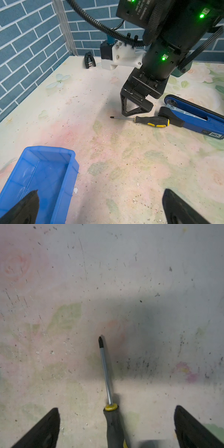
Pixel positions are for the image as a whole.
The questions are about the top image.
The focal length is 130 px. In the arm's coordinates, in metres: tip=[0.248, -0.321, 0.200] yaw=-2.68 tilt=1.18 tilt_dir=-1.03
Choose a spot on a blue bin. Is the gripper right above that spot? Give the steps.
Blue bin: pixel (40, 174)
Where the gripper would land: (117, 217)
Offset right in the picture ≈ -0.184 m
Offset up in the picture ≈ 0.086 m
Picture right, in the arm's axes = (cos(yaw), sin(yaw)) = (cos(-2.68), sin(-2.68)) = (-0.895, -0.445)
Picture up, in the arm's axes = (-sin(yaw), cos(yaw)) = (0.445, -0.895)
Move = offset right × picture right + offset up × picture up = -0.184 × (-0.895, -0.445) + 0.086 × (0.445, -0.895) = (0.203, 0.005) m
Target = tip + move = (0.248, -0.321) + (0.203, 0.005) = (0.451, -0.316) m
Distance to move = √(0.203² + 0.005²) = 0.203 m
Lined up (within 0.02 m)? 0.203 ≥ 0.02, so no
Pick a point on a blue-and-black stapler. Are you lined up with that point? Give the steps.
Blue-and-black stapler: pixel (200, 117)
Where the gripper would land: (117, 217)
Offset right in the picture ≈ 0.213 m
Offset up in the picture ≈ 0.171 m
Picture right, in the arm's axes = (cos(yaw), sin(yaw)) = (cos(-2.68), sin(-2.68)) = (-0.895, -0.445)
Picture up, in the arm's axes = (-sin(yaw), cos(yaw)) = (0.445, -0.895)
Move = offset right × picture right + offset up × picture up = 0.213 × (-0.895, -0.445) + 0.171 × (0.445, -0.895) = (-0.115, -0.248) m
Target = tip + move = (0.248, -0.321) + (-0.115, -0.248) = (0.133, -0.569) m
Distance to move = √((-0.115)² + (-0.248)²) = 0.273 m
Lined up (within 0.02 m)? 0.273 ≥ 0.02, so no
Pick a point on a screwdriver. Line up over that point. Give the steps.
Screwdriver: pixel (152, 121)
Where the gripper would land: (117, 217)
Offset right in the picture ≈ 0.109 m
Offset up in the picture ≈ 0.184 m
Picture right, in the arm's axes = (cos(yaw), sin(yaw)) = (cos(-2.68), sin(-2.68)) = (-0.895, -0.445)
Picture up, in the arm's axes = (-sin(yaw), cos(yaw)) = (0.445, -0.895)
Move = offset right × picture right + offset up × picture up = 0.109 × (-0.895, -0.445) + 0.184 × (0.445, -0.895) = (-0.016, -0.213) m
Target = tip + move = (0.248, -0.321) + (-0.016, -0.213) = (0.232, -0.534) m
Distance to move = √((-0.016)² + (-0.213)²) = 0.214 m
Lined up to begin with (within 0.02 m)? 0.214 ≥ 0.02, so no
